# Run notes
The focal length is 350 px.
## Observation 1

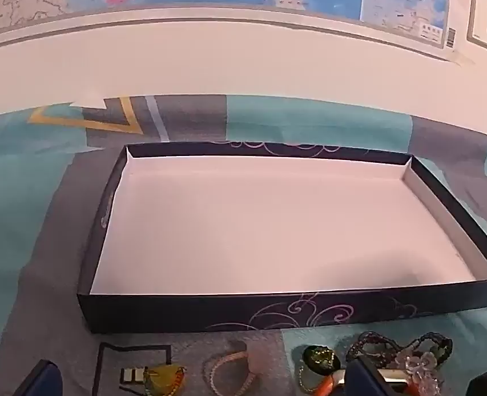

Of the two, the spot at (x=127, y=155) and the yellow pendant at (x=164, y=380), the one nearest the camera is the yellow pendant at (x=164, y=380).
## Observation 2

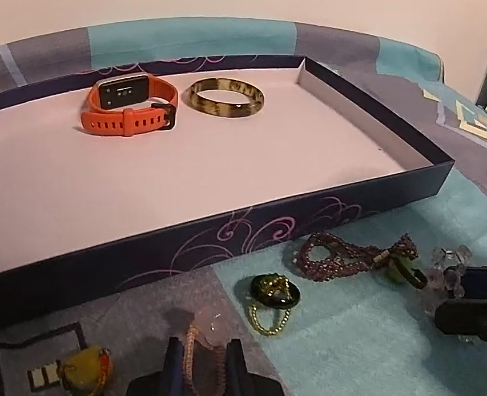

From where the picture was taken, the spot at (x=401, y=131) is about 25.9cm away.
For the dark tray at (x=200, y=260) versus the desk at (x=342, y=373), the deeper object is the dark tray.
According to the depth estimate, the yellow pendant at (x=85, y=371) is 9.9cm from the camera.
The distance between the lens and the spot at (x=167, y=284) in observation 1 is 21.0cm.
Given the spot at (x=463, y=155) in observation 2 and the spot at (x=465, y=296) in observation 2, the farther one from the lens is the spot at (x=463, y=155) in observation 2.
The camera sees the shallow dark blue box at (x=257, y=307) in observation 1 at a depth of 17.5cm.
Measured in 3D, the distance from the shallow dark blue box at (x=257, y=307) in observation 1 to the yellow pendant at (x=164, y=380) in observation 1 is 6.0cm.
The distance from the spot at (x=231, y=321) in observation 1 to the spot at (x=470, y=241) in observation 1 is 22.5cm.
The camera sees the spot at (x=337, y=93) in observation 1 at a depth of 43.3cm.
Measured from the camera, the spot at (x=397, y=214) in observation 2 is 21.0cm away.
